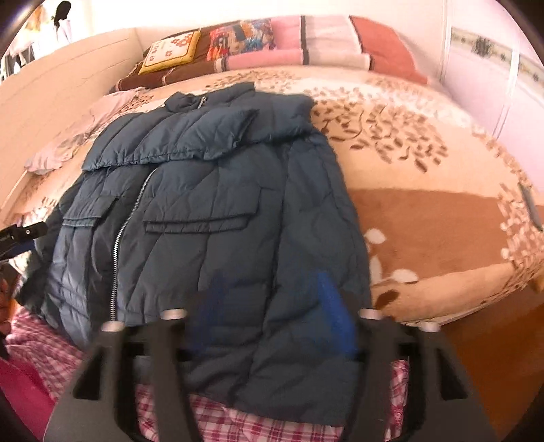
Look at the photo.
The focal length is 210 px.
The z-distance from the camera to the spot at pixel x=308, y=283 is 167 mm.
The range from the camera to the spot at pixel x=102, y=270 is 187 mm.
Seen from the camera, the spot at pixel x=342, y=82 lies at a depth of 592 mm.
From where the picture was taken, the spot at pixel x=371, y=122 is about 379 mm away.
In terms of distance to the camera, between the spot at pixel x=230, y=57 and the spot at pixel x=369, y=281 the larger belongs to the spot at pixel x=230, y=57.
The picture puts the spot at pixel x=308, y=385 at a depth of 116 mm.
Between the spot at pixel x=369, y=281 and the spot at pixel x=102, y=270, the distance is 286 mm.
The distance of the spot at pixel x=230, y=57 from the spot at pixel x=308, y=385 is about 1163 mm.
